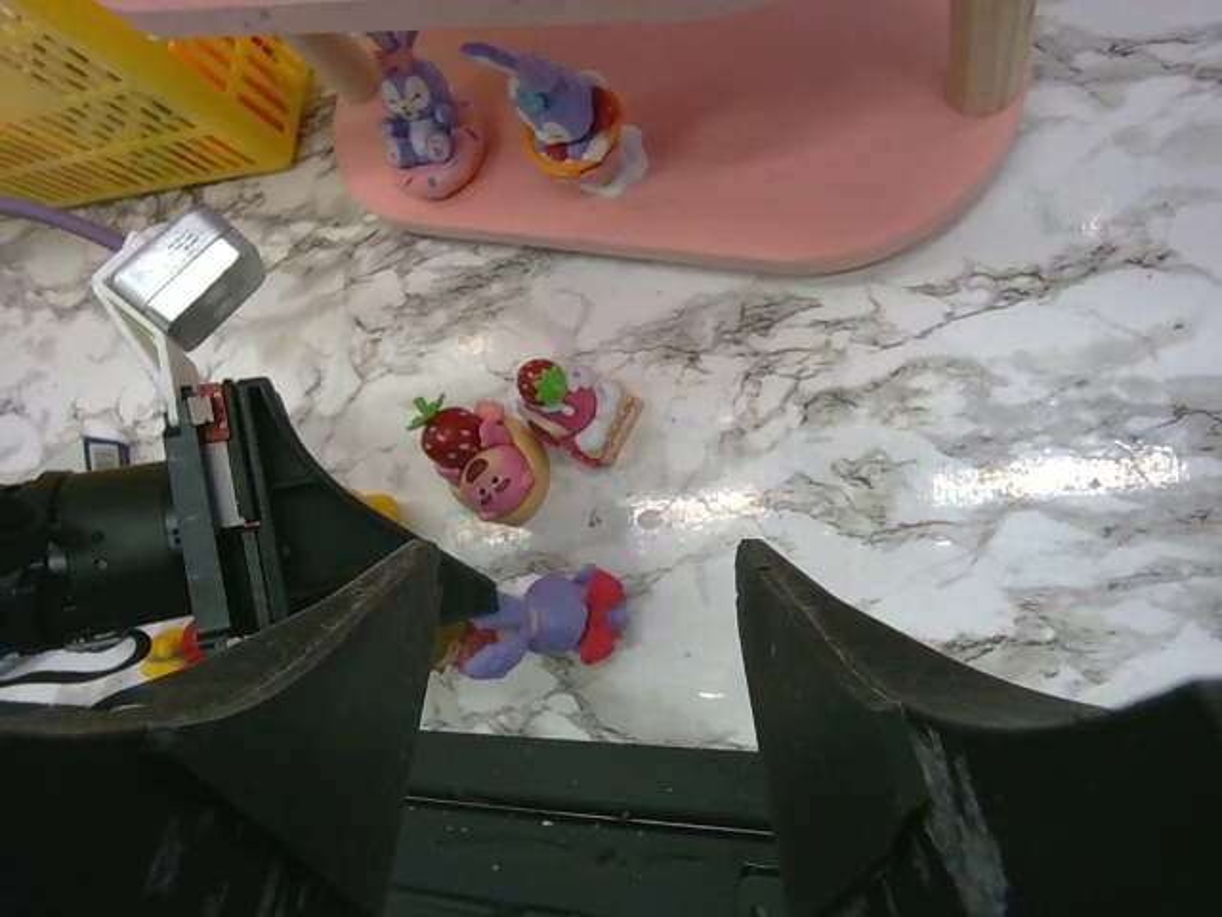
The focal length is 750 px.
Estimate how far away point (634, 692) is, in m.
0.360
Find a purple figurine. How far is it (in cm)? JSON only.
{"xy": [566, 616], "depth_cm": 33.5}
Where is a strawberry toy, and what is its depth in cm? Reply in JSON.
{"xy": [451, 428], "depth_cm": 36.7}
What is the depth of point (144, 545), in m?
0.242
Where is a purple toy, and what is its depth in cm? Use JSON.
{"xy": [417, 100], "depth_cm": 39.3}
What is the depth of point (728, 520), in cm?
35.8
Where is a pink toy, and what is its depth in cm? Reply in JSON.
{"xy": [583, 411], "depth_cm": 35.1}
